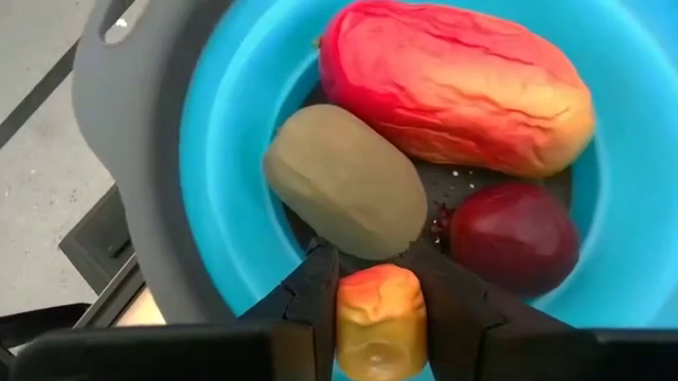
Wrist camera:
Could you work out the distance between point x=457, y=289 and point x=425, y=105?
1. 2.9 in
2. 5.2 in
1
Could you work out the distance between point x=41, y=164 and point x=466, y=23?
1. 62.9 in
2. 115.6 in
1
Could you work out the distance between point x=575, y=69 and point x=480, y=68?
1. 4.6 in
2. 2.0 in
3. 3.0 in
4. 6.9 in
2
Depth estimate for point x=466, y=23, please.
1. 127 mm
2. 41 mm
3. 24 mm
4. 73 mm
1
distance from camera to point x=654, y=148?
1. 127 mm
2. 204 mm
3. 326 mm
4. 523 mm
1
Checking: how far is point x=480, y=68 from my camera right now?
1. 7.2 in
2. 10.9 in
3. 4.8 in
3
